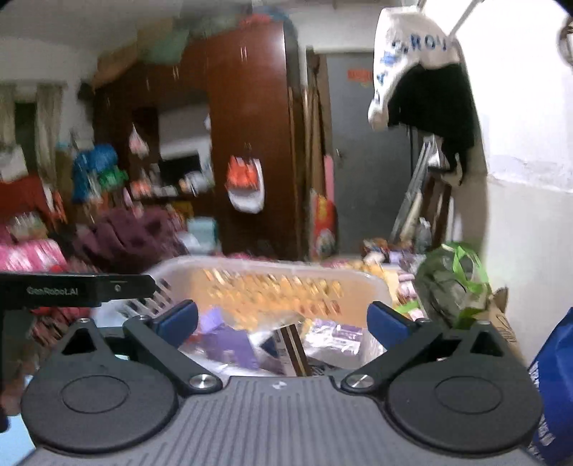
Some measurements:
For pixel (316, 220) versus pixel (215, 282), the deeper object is pixel (316, 220).
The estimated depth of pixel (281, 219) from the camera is 239 cm.
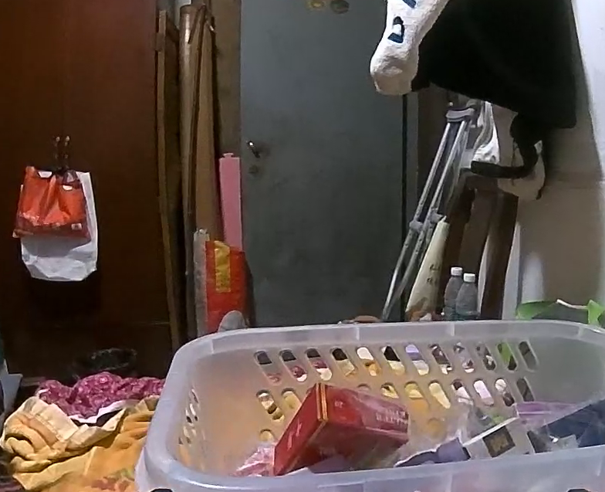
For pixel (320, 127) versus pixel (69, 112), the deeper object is pixel (320, 127).
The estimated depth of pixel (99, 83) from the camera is 217 cm.
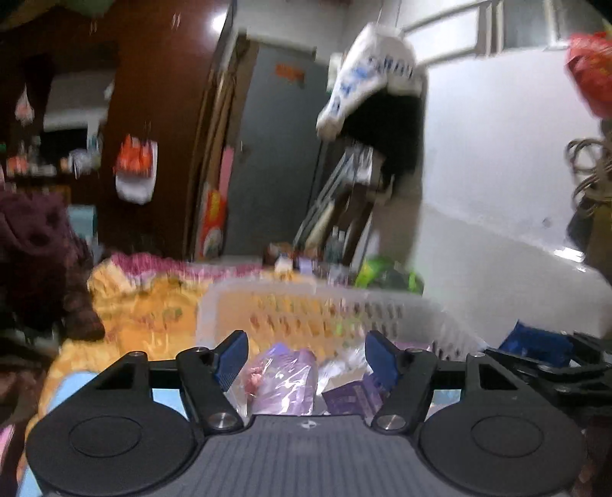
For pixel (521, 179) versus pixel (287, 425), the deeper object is pixel (521, 179).
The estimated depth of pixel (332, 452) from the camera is 5 cm.
